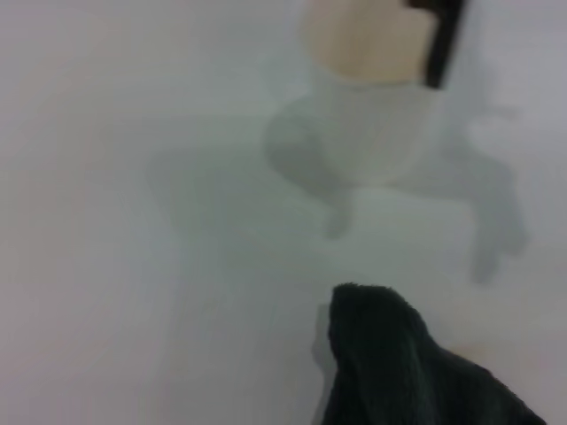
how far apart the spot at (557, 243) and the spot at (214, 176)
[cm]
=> 17.4 cm
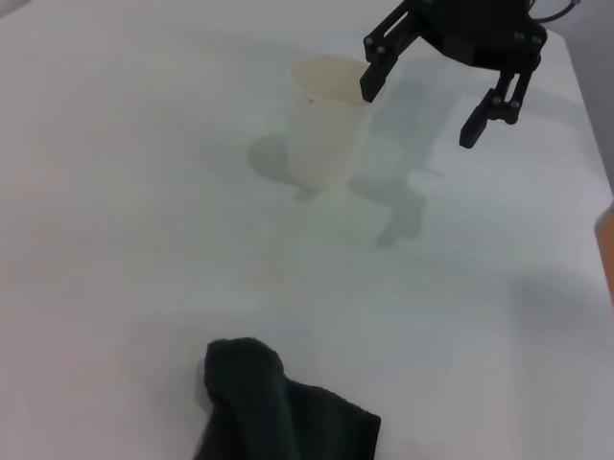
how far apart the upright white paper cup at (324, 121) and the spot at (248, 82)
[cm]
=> 18.6 cm
